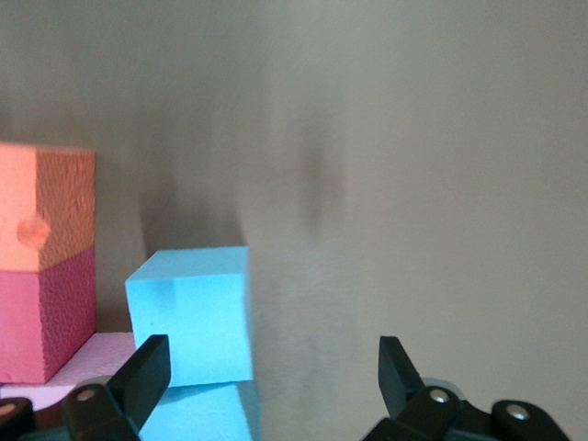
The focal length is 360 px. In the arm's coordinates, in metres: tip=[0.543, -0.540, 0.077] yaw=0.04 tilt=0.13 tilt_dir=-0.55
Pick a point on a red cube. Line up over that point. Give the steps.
Red cube: pixel (41, 317)
Going straight down, the gripper lands at: (268, 294)
Gap right in the picture ≈ -0.113 m
Gap up in the picture ≈ 0.017 m (measured parallel to the ground, though from here the point appears below the landing spot)
Picture right, in the arm's axes = (cos(yaw), sin(yaw)) = (cos(0.04), sin(0.04)) = (0.999, 0.040)
Picture up, in the arm's axes = (-sin(yaw), cos(yaw)) = (-0.040, 0.999)
Move = gap right × picture right + gap up × picture up = -0.113 × (0.999, 0.040) + 0.017 × (-0.040, 0.999) = (-0.114, 0.012) m
Target = tip + move = (0.543, -0.540) + (-0.114, 0.012) = (0.429, -0.528) m
Length of the move = √((-0.114)² + 0.012²) = 0.115 m
Lined up before moving (within 0.02 m)? 0.115 ≥ 0.02, so no
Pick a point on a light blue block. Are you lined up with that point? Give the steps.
Light blue block: pixel (194, 313)
Going straight down, the gripper lands at: (268, 294)
Gap right in the picture ≈ -0.036 m
Gap up in the picture ≈ 0.023 m (measured parallel to the ground, though from here the point appears below the landing spot)
Picture right, in the arm's axes = (cos(yaw), sin(yaw)) = (cos(0.04), sin(0.04)) = (0.999, 0.040)
Picture up, in the arm's axes = (-sin(yaw), cos(yaw)) = (-0.040, 0.999)
Move = gap right × picture right + gap up × picture up = -0.036 × (0.999, 0.040) + 0.023 × (-0.040, 0.999) = (-0.037, 0.022) m
Target = tip + move = (0.543, -0.540) + (-0.037, 0.022) = (0.506, -0.518) m
Length of the move = √((-0.037)² + 0.022²) = 0.043 m
Lined up (within 0.02 m)? 0.043 ≥ 0.02, so no
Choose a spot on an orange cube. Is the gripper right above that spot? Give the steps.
Orange cube: pixel (46, 207)
Going straight down, the gripper lands at: (268, 294)
Gap right in the picture ≈ -0.109 m
Gap up in the picture ≈ 0.070 m
Picture right, in the arm's axes = (cos(yaw), sin(yaw)) = (cos(0.04), sin(0.04)) = (0.999, 0.040)
Picture up, in the arm's axes = (-sin(yaw), cos(yaw)) = (-0.040, 0.999)
Move = gap right × picture right + gap up × picture up = -0.109 × (0.999, 0.040) + 0.070 × (-0.040, 0.999) = (-0.112, 0.066) m
Target = tip + move = (0.543, -0.540) + (-0.112, 0.066) = (0.431, -0.474) m
Length of the move = √((-0.112)² + 0.066²) = 0.130 m
Lined up (within 0.02 m)? 0.130 ≥ 0.02, so no
